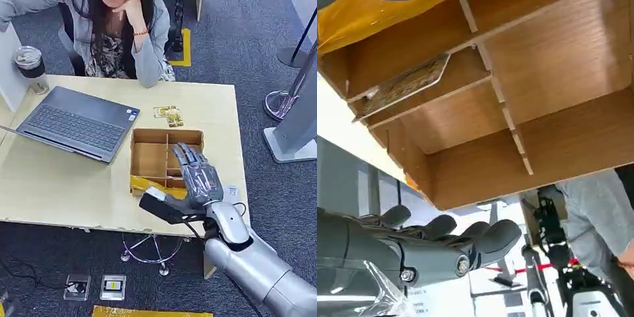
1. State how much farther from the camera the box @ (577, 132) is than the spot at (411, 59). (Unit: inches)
~3.0 in
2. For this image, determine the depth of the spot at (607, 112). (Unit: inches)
~10.1 in
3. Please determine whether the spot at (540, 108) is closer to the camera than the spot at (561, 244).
Yes
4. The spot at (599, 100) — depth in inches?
~10.4 in
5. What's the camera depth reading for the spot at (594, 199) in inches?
~21.3 in
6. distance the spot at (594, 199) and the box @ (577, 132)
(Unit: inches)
~12.7 in
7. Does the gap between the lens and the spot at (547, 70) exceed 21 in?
No
